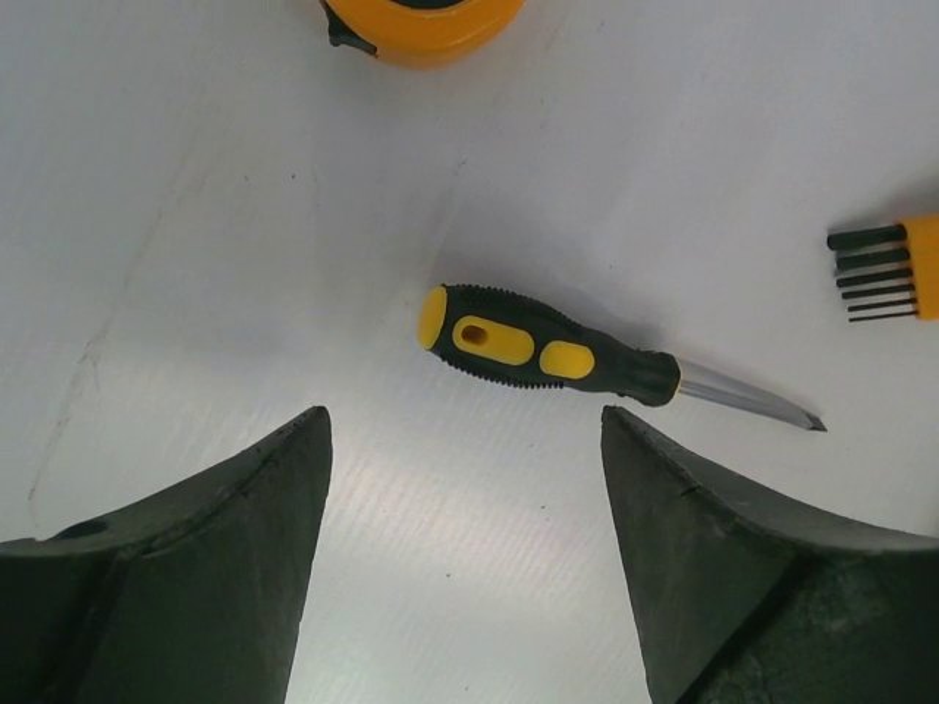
does the gripper's pointing line pass within 2 inches of the tape measure
Answer yes or no.
No
does the gripper's pointing line pass within 1.1 inches of the yellow-and-black screwdriver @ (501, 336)
Answer yes or no.
Yes
What depth would a depth sensor at the camera report for the yellow-and-black screwdriver? No need to be exact. Spell it out.
Six inches
